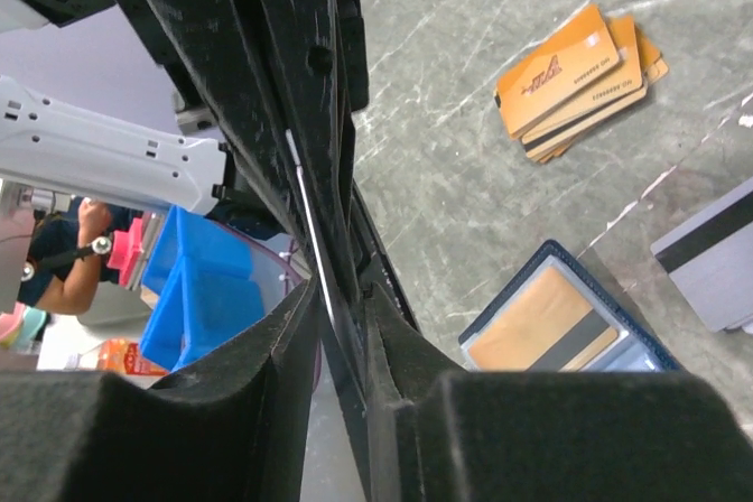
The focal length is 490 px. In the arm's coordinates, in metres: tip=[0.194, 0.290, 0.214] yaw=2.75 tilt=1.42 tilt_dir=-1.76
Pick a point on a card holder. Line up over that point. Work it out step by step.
Card holder: pixel (633, 351)
Spot straight below the gripper: (651, 360)
Offset right in the picture ≈ -0.008 m
Offset up in the picture ≈ 0.005 m
Picture right, in the arm's axes = (cos(yaw), sin(yaw)) = (cos(2.75), sin(2.75)) = (-0.924, 0.382)
Picture up, in the arm's axes = (-sin(yaw), cos(yaw)) = (-0.382, -0.924)
Move = offset right × picture right + offset up × picture up = -0.008 × (-0.924, 0.382) + 0.005 × (-0.382, -0.924) = (0.005, -0.008) m
New position = tip + move = (0.194, 0.290) + (0.005, -0.008) = (0.199, 0.282) m
Distance to move = √(0.005² + (-0.008)²) = 0.009 m
Lined up to begin with (within 0.02 m)? 0.009 < 0.02, so yes
